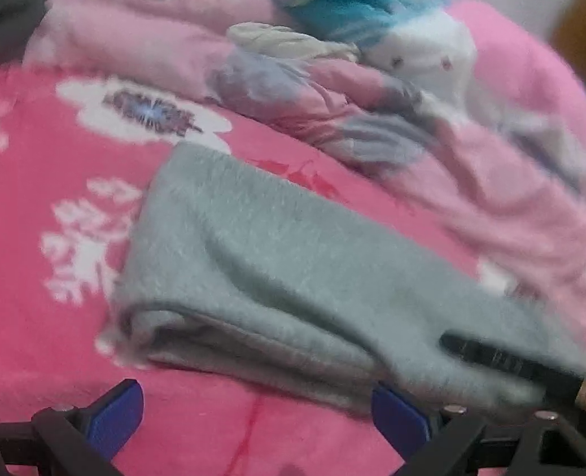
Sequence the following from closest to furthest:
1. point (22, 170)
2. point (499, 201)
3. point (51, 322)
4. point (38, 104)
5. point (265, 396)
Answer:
point (51, 322) → point (265, 396) → point (22, 170) → point (38, 104) → point (499, 201)

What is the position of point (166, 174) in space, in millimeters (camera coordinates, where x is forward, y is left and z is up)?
(295, 91, 47)

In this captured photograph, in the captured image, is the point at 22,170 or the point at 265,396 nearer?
the point at 265,396

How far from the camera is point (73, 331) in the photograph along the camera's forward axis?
0.168 metres

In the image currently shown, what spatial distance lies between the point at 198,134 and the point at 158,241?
316 millimetres

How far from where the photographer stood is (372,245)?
0.366 m

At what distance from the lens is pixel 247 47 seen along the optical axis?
2.447 ft

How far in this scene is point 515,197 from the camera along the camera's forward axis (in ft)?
2.259

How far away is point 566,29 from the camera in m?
2.015

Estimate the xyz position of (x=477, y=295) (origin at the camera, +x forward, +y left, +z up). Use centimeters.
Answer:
(41.1, -19.4, -5.5)

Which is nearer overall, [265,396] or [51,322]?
[51,322]

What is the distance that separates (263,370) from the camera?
0.198 metres

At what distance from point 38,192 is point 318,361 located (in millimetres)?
209

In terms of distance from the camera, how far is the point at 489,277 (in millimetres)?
584

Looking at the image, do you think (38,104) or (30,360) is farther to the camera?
(38,104)

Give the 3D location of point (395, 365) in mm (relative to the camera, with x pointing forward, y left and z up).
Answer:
(206, -53, -64)

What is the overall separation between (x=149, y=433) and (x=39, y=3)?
568 mm

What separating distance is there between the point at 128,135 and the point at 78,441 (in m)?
0.384

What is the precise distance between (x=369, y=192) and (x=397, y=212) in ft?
0.167

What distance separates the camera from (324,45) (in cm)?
75.1

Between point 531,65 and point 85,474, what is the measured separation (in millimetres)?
943

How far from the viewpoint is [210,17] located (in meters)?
0.716

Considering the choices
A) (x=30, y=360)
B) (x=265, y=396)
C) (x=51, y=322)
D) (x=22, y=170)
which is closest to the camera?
(x=30, y=360)
